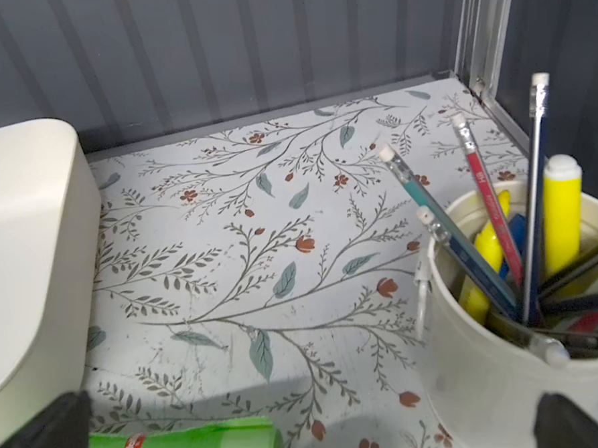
Input: Could you figure out which of the surface at column 358, row 157 and the surface at column 323, row 288 is farther away? Return JSON.
Output: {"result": "surface at column 358, row 157"}
Input: Checking: how far is the surface at column 120, row 307 from the surface at column 323, row 288 (m)? Return JSON.
Output: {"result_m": 0.156}
Input: For this photo, is the surface at column 120, row 307 or the surface at column 390, row 352 closer to the camera? Return JSON.
Output: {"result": "surface at column 390, row 352"}
Input: Camera-to-surface at column 586, row 374 range (m)? Return JSON.
Output: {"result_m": 0.175}
Input: Please give distance of the surface at column 358, row 157 from the surface at column 390, row 352. I need it in m. Return JSON.
Output: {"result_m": 0.189}
Input: How far is the surface at column 150, row 298 from me, looking through this camera (m)? Return JSON.
Output: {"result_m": 0.362}
Input: Is the surface at column 430, row 105 less than 0.3 m out from the lens? Return JSON.
Output: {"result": false}
Input: Estimate the true distance between the surface at column 430, row 105 and the surface at column 150, row 298. I need it in m. Return JSON.
Output: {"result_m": 0.330}
